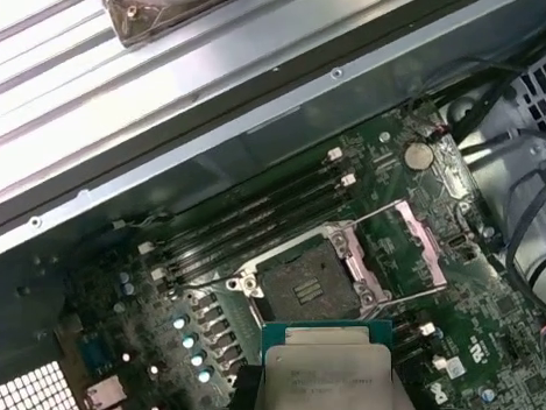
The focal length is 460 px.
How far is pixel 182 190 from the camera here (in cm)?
30.4

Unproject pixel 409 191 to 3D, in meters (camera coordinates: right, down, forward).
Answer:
(0.099, -0.010, 0.329)

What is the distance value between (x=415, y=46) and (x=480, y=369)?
23.9 cm

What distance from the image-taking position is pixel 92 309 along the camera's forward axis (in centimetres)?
34.1

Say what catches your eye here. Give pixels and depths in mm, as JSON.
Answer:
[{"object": "cpu", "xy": [327, 395], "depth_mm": 152}]

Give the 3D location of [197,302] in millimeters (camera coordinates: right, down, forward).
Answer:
(-54, 70, 335)

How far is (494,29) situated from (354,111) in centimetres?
9.4

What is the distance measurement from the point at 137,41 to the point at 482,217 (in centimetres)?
29.8

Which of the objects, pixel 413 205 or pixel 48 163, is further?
pixel 48 163

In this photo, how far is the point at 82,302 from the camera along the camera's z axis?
1.121 ft

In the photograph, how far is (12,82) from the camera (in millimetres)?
389

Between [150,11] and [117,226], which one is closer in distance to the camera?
[117,226]

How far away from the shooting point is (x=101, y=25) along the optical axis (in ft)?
1.266

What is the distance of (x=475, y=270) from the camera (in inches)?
12.63

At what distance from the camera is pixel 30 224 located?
0.195 metres

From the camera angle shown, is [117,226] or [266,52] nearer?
[117,226]

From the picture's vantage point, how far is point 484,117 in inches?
13.56
